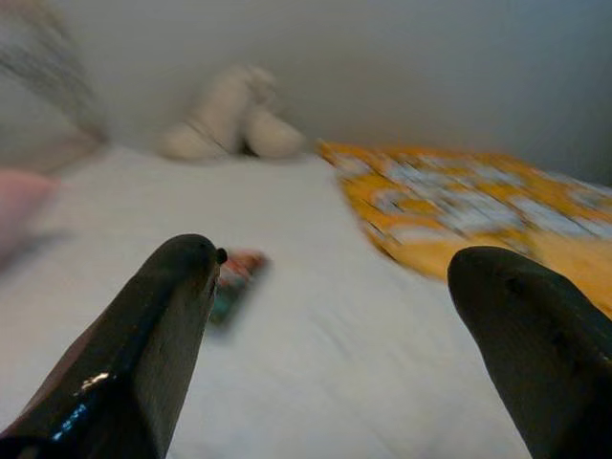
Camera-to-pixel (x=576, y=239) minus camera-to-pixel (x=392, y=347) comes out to 28.5 centimetres.
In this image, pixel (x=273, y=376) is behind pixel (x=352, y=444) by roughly 5.4 centimetres.
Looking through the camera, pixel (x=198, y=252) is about 9.0 centimetres away.
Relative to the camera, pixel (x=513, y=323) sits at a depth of 7.6 centimetres.
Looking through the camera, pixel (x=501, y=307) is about 8.0 centimetres away.
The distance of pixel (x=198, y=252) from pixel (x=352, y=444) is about 27.7 centimetres.
